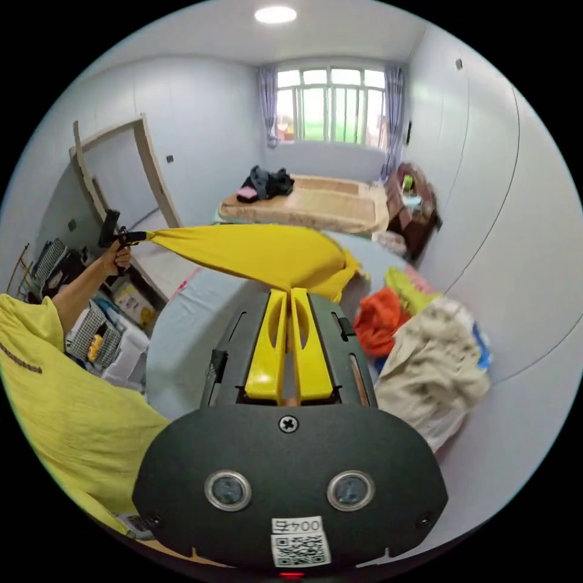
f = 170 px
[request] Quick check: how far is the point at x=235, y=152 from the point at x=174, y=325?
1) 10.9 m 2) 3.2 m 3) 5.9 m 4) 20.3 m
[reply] 2
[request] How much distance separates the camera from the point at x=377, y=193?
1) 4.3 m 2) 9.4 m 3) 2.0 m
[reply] 3
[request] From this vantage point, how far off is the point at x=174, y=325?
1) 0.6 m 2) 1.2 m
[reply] 1
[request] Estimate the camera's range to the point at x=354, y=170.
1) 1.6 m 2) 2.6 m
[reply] 2
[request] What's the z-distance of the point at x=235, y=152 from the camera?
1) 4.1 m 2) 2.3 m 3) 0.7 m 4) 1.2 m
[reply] 2
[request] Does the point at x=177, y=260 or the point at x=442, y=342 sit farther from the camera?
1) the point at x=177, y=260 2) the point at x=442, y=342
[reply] 1
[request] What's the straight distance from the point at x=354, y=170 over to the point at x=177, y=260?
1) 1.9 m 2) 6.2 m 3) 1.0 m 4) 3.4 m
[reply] 4
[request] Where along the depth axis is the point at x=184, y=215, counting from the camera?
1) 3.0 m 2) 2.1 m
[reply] 2
